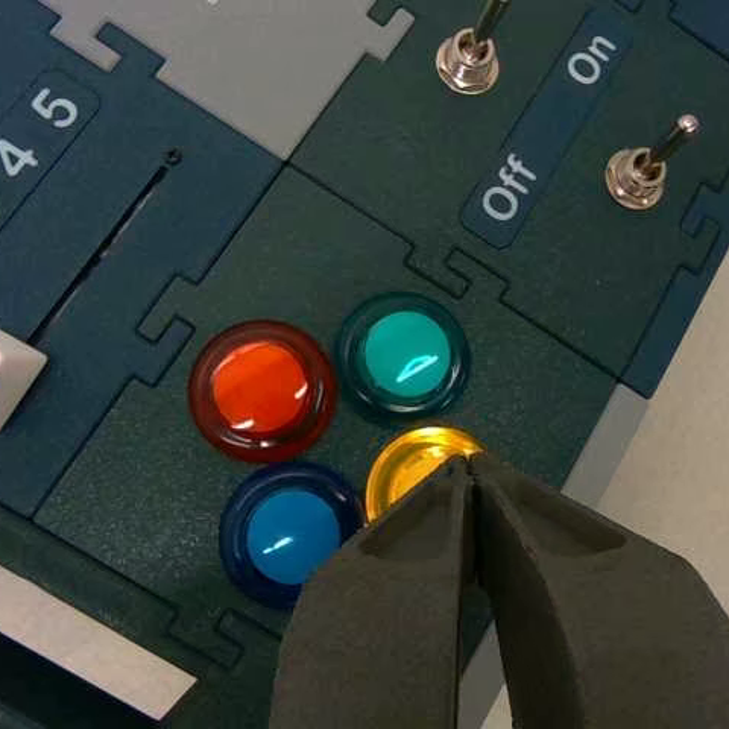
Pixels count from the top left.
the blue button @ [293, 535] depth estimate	0.142 m
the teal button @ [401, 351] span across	0.031 m
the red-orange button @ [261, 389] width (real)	0.033 m
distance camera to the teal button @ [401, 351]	0.150 m
